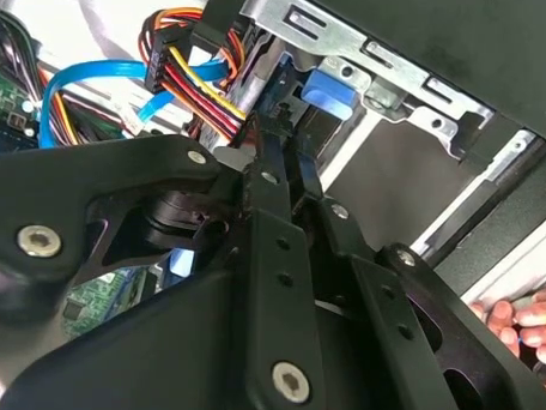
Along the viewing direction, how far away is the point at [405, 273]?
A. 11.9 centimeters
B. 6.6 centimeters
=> A
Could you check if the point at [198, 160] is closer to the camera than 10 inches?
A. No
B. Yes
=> B
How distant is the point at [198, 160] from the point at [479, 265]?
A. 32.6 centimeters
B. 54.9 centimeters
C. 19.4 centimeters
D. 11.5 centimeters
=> D
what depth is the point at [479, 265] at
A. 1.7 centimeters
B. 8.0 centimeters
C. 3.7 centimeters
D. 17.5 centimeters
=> D
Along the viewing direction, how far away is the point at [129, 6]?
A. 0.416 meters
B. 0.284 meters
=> B
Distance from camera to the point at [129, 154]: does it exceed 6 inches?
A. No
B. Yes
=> A
